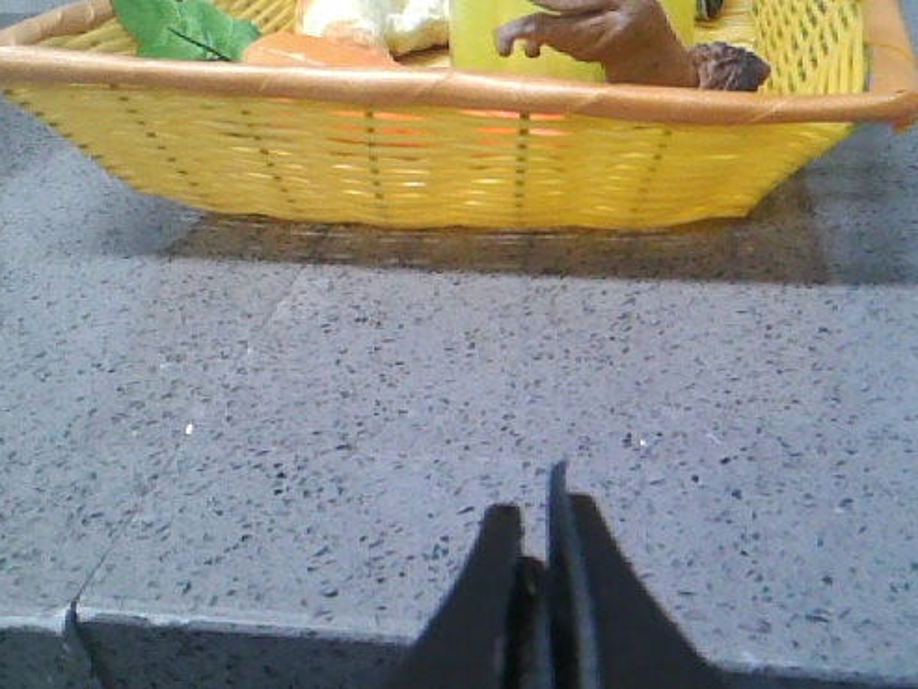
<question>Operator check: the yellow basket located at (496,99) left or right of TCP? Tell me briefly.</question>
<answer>Left, I think.</answer>
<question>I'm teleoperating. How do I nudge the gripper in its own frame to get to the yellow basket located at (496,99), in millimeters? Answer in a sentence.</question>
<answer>It's 12mm left, 39mm up and 162mm forward.</answer>
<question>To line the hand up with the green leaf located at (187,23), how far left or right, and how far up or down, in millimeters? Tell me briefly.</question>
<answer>142mm left and 53mm up, then it's aligned.</answer>
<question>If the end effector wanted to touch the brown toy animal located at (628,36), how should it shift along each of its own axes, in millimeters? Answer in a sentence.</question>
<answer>You'd move 31mm right, 52mm up and 229mm forward.</answer>
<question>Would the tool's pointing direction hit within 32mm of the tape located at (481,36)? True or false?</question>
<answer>False</answer>
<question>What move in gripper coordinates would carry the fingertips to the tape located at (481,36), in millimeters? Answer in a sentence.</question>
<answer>Move the gripper 22mm left, 49mm up and 285mm forward.</answer>
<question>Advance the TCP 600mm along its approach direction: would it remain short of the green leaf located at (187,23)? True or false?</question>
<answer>False</answer>
